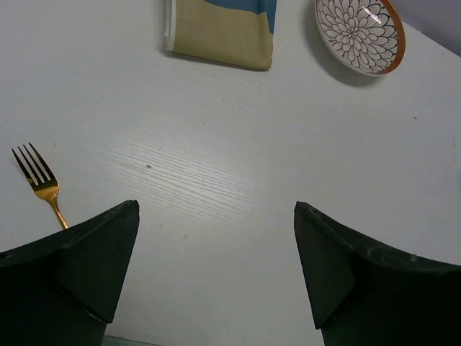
Could you estimate how far the gold fork is from the fingertips of the gripper? Answer: That's about 27.8 cm.
